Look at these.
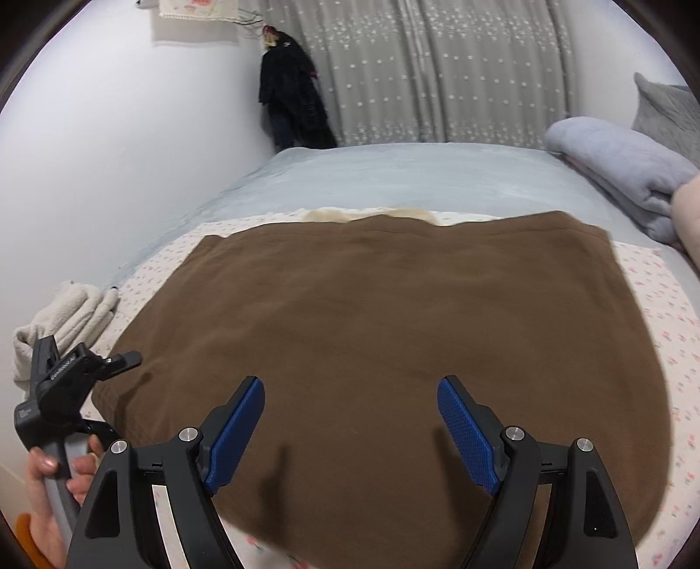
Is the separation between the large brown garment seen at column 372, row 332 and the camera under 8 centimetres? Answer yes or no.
no
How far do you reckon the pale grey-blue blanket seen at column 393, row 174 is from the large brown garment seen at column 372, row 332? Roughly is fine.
60 centimetres
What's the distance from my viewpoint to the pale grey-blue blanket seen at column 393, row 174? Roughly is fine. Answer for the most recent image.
66 centimetres
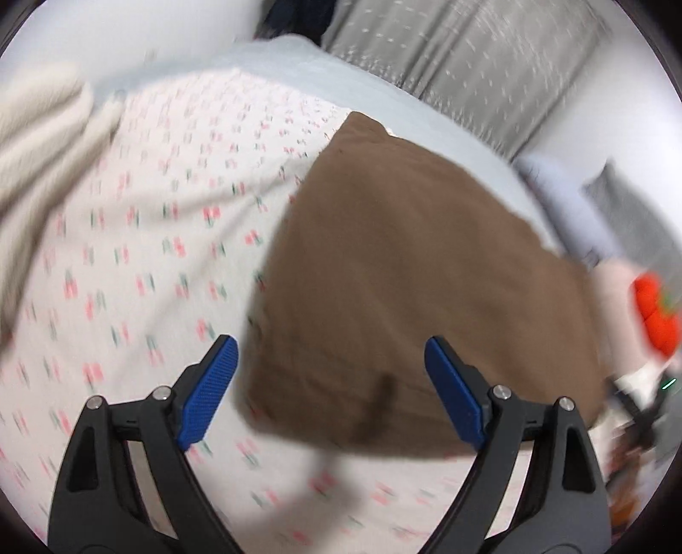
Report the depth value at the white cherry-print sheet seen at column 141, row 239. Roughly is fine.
15 centimetres
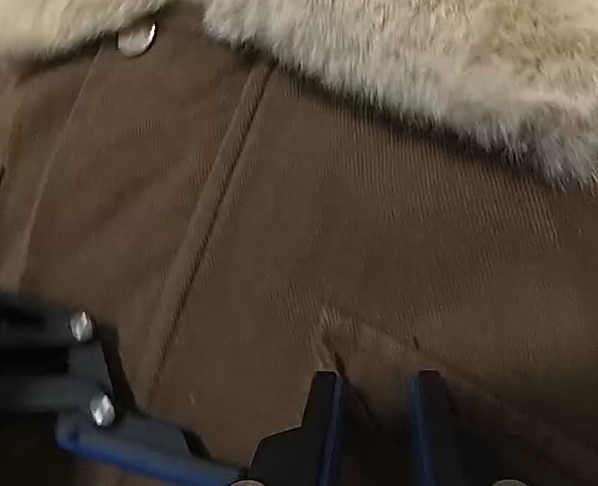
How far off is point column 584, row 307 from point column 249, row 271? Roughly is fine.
9 centimetres
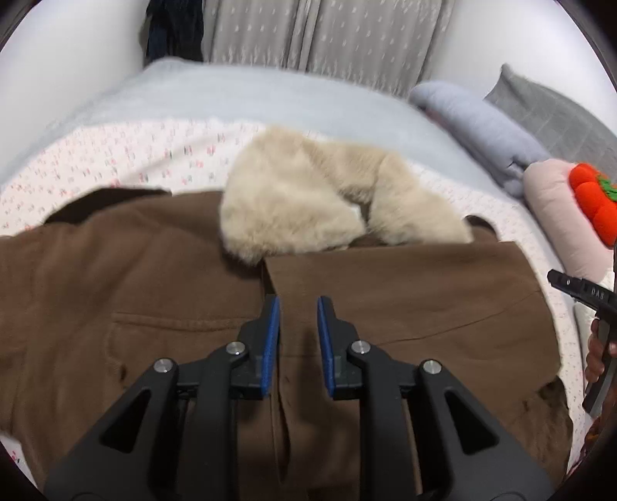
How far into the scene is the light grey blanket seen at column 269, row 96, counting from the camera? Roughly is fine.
55 centimetres
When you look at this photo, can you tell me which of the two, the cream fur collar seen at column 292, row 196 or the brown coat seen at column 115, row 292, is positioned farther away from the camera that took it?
the cream fur collar
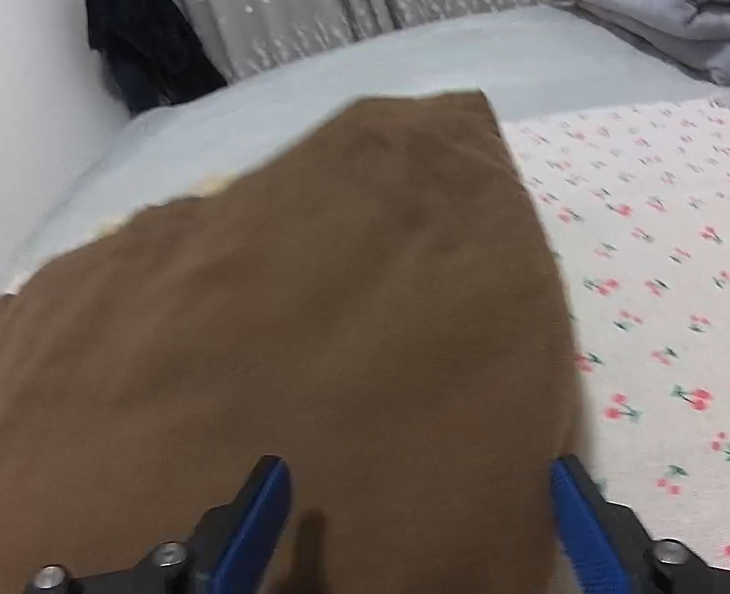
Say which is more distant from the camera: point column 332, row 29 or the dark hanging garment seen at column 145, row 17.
point column 332, row 29
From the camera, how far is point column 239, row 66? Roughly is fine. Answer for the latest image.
213 centimetres
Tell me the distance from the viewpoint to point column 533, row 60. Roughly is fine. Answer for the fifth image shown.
57 centimetres
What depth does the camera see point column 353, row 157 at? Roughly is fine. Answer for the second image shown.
23 centimetres
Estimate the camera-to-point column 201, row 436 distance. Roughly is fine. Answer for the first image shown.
7 centimetres
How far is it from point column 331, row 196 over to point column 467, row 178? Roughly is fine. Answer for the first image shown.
34 centimetres
